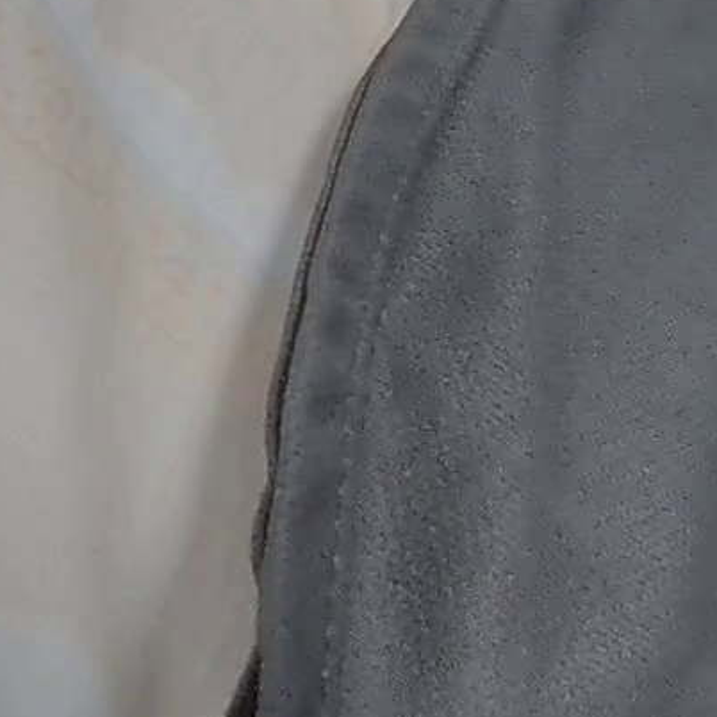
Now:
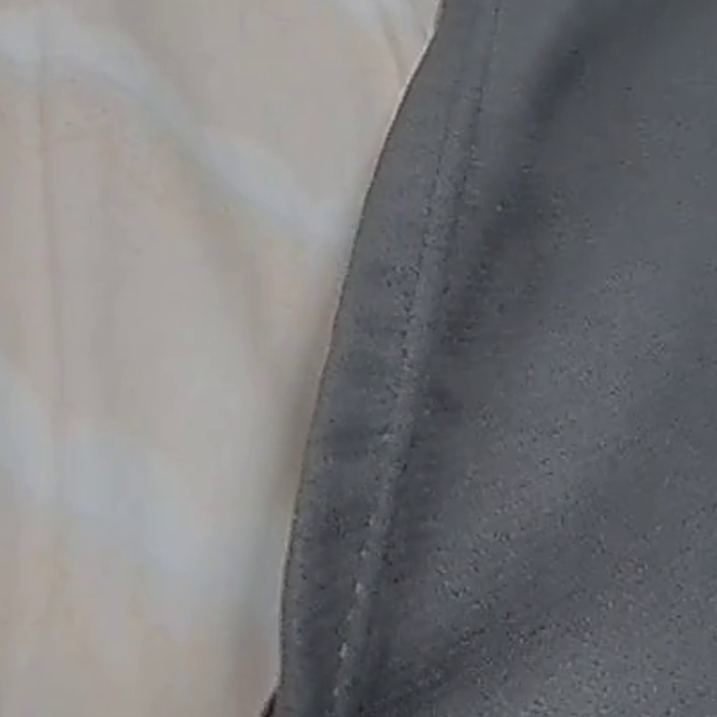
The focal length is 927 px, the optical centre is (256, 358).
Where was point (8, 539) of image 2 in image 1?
out of view
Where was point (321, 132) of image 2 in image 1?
[269, 98]
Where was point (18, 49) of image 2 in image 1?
out of view
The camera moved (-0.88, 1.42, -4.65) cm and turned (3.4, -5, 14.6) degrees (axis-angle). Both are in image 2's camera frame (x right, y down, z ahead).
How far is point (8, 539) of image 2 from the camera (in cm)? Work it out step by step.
Same point in image 1: out of view, so can't triangulate
Estimated depth ~ 13.4 cm
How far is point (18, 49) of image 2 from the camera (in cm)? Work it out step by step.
Same point in image 1: out of view, so can't triangulate
Estimated depth ~ 17.8 cm
